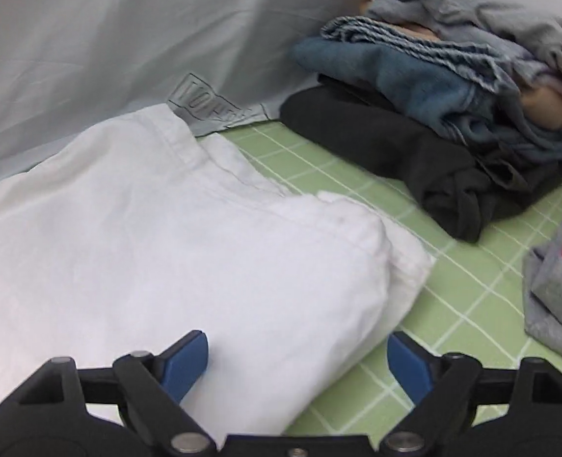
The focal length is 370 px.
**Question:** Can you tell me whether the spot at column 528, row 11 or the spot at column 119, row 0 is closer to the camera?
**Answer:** the spot at column 528, row 11

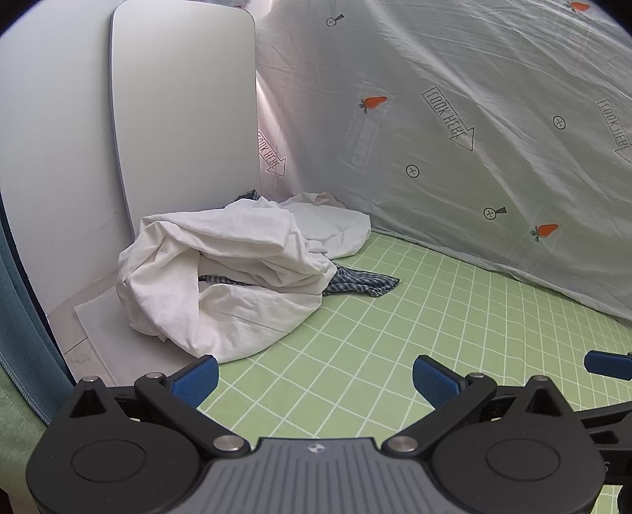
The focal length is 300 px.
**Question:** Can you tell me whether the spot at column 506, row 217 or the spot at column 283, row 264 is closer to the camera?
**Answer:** the spot at column 283, row 264

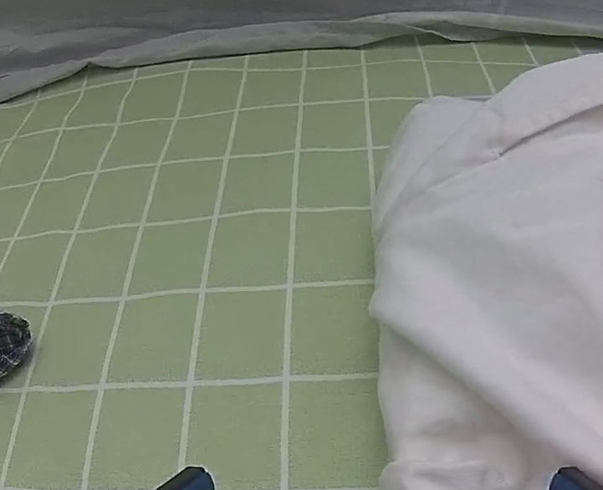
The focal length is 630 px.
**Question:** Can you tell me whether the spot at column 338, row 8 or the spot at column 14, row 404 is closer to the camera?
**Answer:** the spot at column 14, row 404

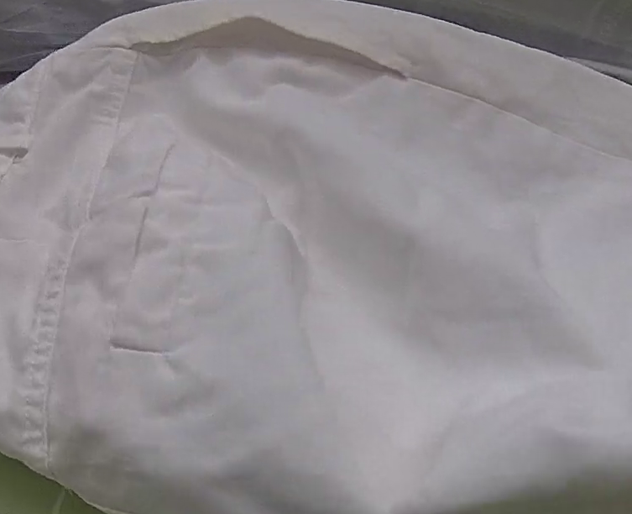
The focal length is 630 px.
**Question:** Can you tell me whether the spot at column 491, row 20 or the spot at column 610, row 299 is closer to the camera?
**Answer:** the spot at column 610, row 299

